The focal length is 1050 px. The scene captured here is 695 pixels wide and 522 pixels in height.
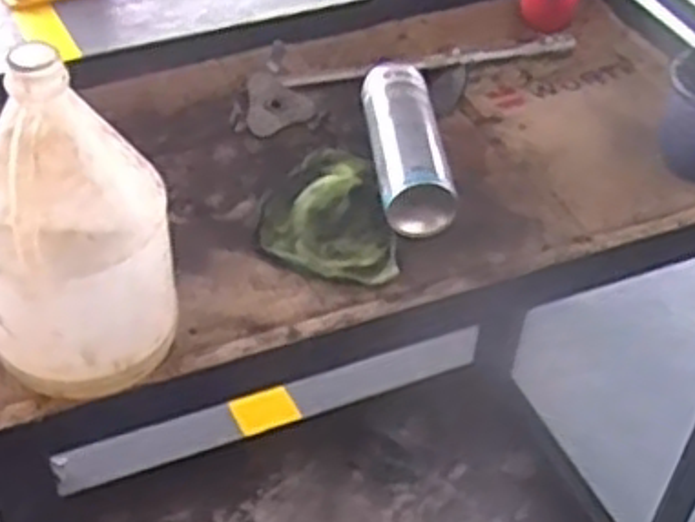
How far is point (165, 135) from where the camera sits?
3.475ft

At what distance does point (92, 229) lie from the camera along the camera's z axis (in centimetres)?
70.9

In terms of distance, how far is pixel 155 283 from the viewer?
0.777 m

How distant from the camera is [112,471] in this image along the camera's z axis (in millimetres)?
1650

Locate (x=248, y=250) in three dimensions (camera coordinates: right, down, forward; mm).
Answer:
(-88, -9, 934)

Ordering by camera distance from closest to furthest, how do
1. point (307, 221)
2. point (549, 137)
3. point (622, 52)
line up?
1. point (307, 221)
2. point (549, 137)
3. point (622, 52)

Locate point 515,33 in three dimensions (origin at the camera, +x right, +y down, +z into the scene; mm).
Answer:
(191, -259, 1200)

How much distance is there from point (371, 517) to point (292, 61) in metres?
0.762

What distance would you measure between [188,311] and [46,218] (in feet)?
0.683

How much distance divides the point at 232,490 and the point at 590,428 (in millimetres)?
656

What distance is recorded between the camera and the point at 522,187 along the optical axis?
3.310 ft

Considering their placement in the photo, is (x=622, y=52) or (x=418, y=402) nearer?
(x=622, y=52)

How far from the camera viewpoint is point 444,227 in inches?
37.30

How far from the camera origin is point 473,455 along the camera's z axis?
165.2 centimetres

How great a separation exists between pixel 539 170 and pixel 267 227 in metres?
0.276

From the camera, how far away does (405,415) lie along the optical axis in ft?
5.511

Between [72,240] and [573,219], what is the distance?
473 millimetres

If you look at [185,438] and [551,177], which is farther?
[185,438]

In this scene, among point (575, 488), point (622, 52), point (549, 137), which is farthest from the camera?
point (575, 488)

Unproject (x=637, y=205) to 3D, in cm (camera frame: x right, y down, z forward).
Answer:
(27.0, -5.2, 99.1)

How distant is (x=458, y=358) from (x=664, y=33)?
2.224 ft

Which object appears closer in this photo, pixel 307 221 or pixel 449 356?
pixel 307 221

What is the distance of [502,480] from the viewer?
1632mm
